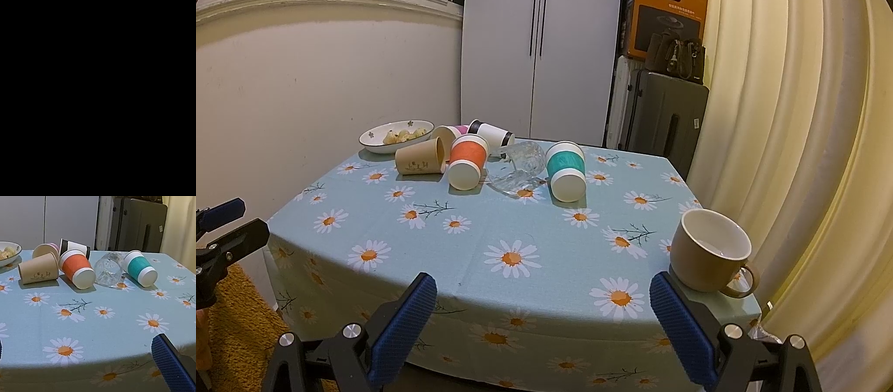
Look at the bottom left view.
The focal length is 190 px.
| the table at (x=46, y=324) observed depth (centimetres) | 33.0 |
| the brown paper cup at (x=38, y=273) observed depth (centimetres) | 43.4 |
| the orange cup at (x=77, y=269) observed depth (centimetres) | 43.3 |
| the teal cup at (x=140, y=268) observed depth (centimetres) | 47.5 |
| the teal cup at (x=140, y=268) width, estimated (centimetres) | 6.4 |
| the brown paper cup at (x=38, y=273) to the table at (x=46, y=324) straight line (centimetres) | 14.8 |
